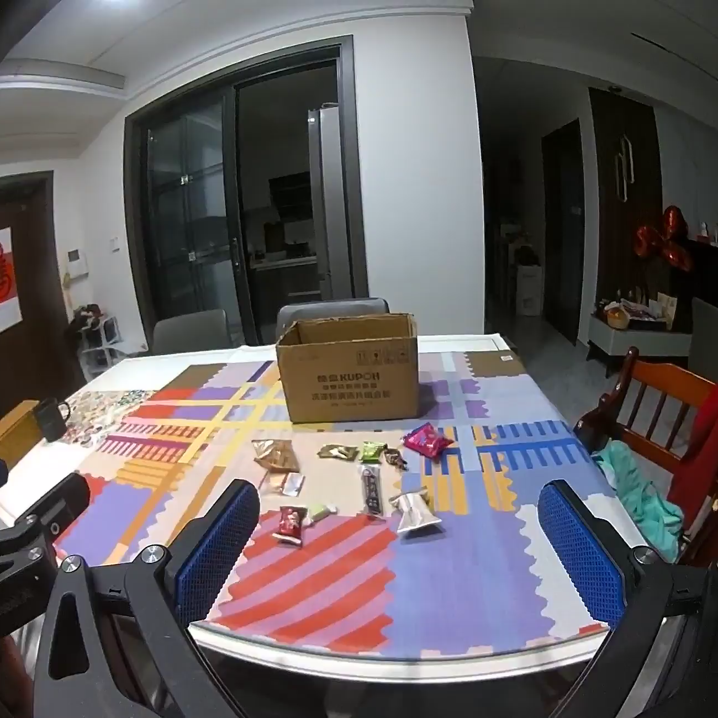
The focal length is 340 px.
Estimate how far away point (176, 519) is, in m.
0.374
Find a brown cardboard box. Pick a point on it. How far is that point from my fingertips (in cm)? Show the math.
Where the fingertips would meet: pixel (401, 474), depth: about 12.9 cm
Brown cardboard box: pixel (349, 367), depth: about 54.3 cm
Ahead = object depth - fingertip depth = 54.3 - 12.9 = 41.4 cm
Right of the fingertips: about -8.1 cm
Down from the fingertips: about -5.7 cm
Distance = sqrt(ahead^2 + right^2 + down^2) = sqrt(41.4^2 + (-8.1)^2 + (-5.7)^2) = 42.6 cm
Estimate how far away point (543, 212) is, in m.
3.143
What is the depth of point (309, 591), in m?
0.295
